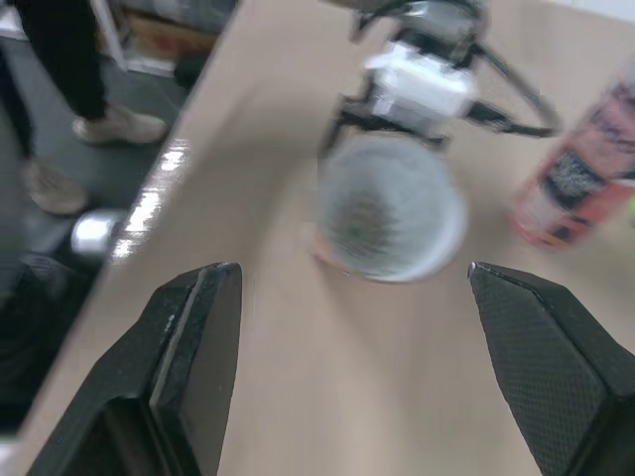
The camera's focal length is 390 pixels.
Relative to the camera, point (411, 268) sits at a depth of 187 mm.
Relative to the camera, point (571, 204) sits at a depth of 285 mm.
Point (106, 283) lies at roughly 272 mm from the camera.
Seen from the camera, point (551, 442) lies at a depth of 68 mm.
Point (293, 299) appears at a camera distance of 282 mm.
